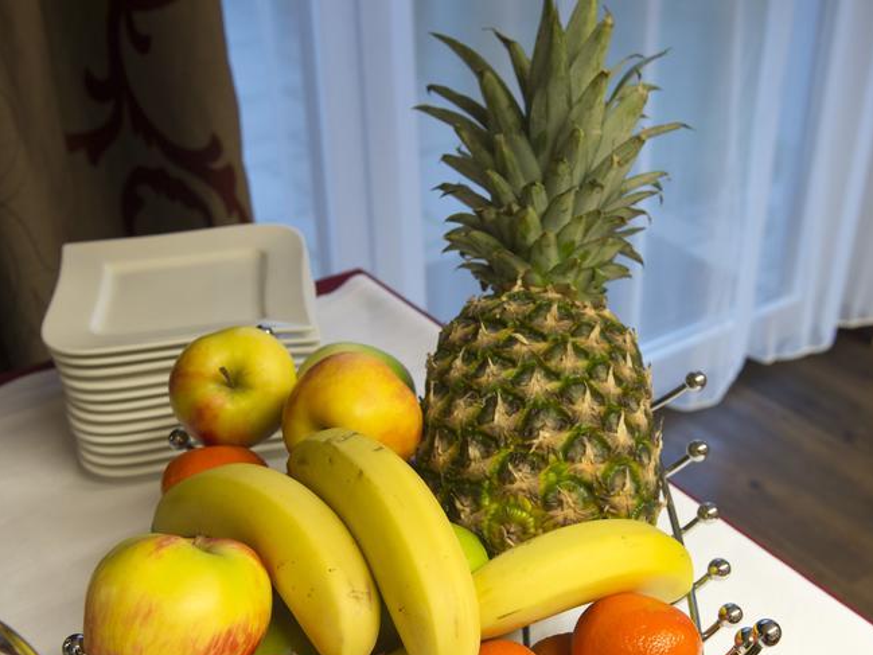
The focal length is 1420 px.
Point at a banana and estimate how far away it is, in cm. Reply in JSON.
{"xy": [405, 574], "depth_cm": 59.6}
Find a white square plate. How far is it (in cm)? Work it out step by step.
Position in the image: (176, 287)
Endpoints: (47, 311), (306, 268)
Size in the image = sqrt((306 - 47)^2 + (311 - 268)^2) = 263 px
Actual size ≈ 16.9 cm
Distance = focal length * actual size / size in the image = 1420 * 16.9 / 263 = 91.2 cm
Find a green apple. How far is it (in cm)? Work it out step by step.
Position in the image: (175, 615)
Endpoints: (85, 639), (273, 588)
Size in the image = sqrt((273 - 85)^2 + (639 - 588)^2) = 195 px
Actual size ≈ 7.9 cm
Distance = focal length * actual size / size in the image = 1420 * 7.9 / 195 = 57.5 cm
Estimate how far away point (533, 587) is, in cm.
62.6
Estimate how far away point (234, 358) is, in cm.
75.3
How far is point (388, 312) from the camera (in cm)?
101.4
